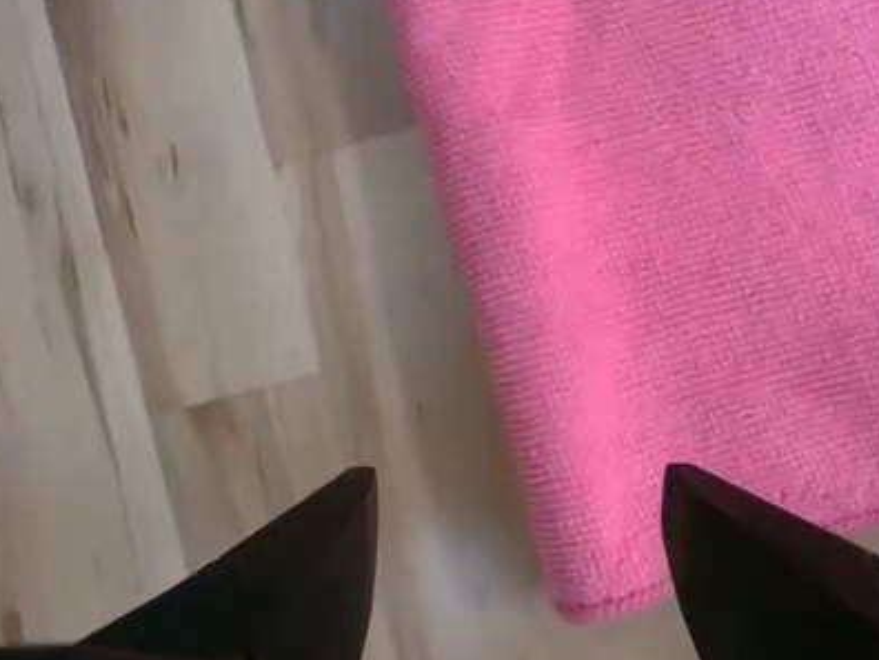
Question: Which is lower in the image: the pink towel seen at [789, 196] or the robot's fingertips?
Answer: The robot's fingertips

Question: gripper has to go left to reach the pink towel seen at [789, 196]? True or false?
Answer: False

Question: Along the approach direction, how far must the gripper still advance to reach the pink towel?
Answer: 2.8 inches

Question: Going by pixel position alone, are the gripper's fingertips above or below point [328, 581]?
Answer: Above

